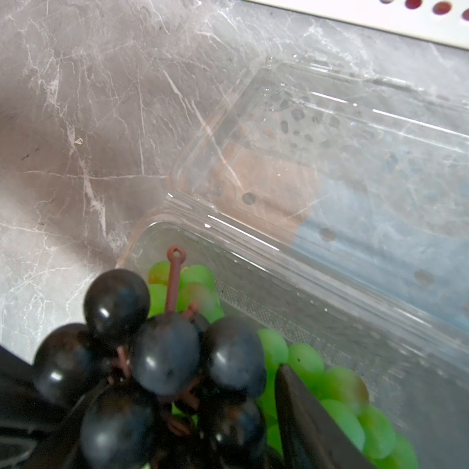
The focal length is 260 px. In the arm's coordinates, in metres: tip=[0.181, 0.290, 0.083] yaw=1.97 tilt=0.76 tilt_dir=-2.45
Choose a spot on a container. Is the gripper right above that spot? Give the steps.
Container: pixel (373, 209)
Where the gripper would land: (229, 348)
Offset right in the image: about 0.090 m
Offset up in the image: about 0.078 m
Image right, in the arm's axes = (cos(yaw), sin(yaw)) = (cos(1.97), sin(1.97)) = (-0.389, 0.921)
Image up, in the arm's axes = (-sin(yaw), cos(yaw)) = (-0.921, -0.389)
Move = offset right * image right + offset up * image up = 0.090 * (-0.389, 0.921) + 0.078 * (-0.921, -0.389) = (-0.107, 0.053) m
Target = tip + move = (0.181, 0.290) + (-0.107, 0.053) = (0.074, 0.343) m
Distance to move = sqrt((-0.107)^2 + 0.053^2) = 0.119 m
Lined up (within 0.02 m)? 0.119 >= 0.02, so no
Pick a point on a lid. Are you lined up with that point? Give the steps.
Lid: pixel (409, 188)
Where the gripper would land: (229, 348)
Offset right in the image: about 0.111 m
Offset up in the image: about 0.090 m
Image right, in the arm's axes = (cos(yaw), sin(yaw)) = (cos(1.97), sin(1.97)) = (-0.389, 0.921)
Image up, in the arm's axes = (-sin(yaw), cos(yaw)) = (-0.921, -0.389)
Move = offset right * image right + offset up * image up = 0.111 * (-0.389, 0.921) + 0.090 * (-0.921, -0.389) = (-0.126, 0.067) m
Target = tip + move = (0.181, 0.290) + (-0.126, 0.067) = (0.055, 0.357) m
Distance to move = sqrt((-0.126)^2 + 0.067^2) = 0.143 m
Lined up (within 0.02 m)? 0.143 >= 0.02, so no
